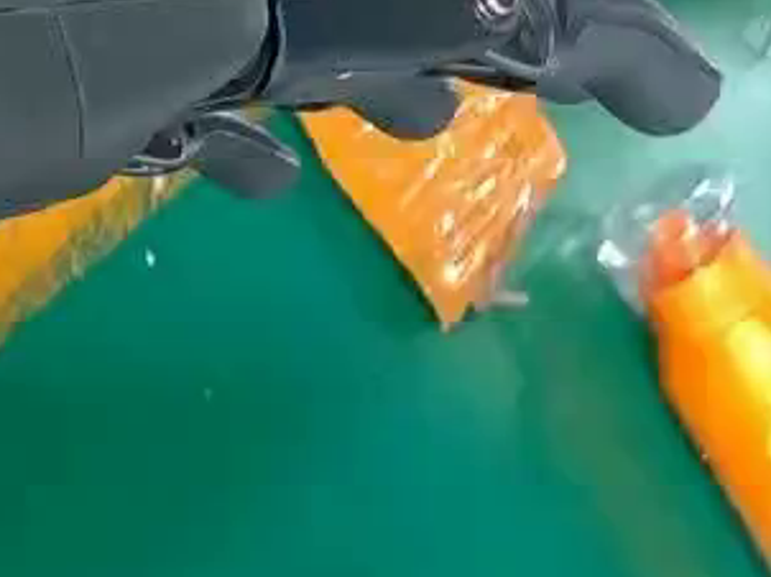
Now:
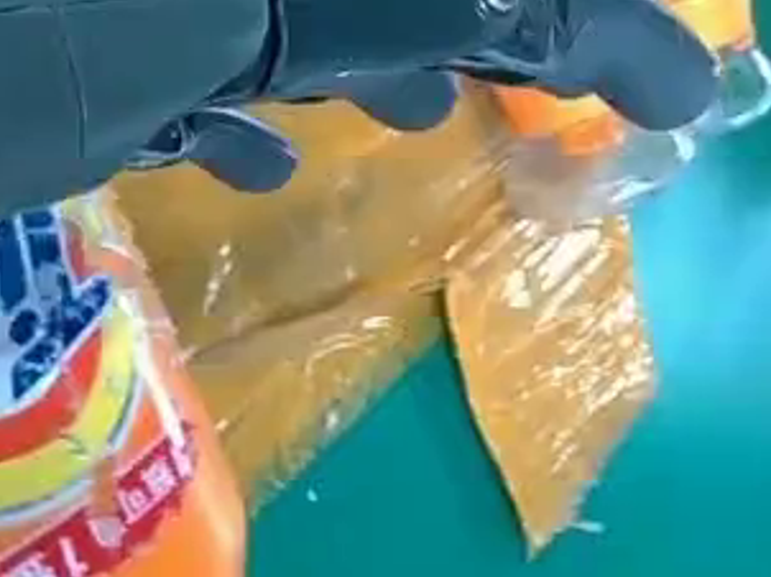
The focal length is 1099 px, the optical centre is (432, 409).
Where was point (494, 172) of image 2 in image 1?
out of view
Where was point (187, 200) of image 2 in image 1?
out of view
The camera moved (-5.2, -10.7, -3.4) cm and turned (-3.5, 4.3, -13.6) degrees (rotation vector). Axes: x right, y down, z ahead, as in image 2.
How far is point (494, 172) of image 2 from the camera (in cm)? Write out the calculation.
Same point in image 1: out of view, so can't triangulate
Estimated depth ≈ 38.2 cm
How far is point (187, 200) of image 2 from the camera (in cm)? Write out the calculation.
Same point in image 1: out of view, so can't triangulate
Estimated depth ≈ 28.9 cm
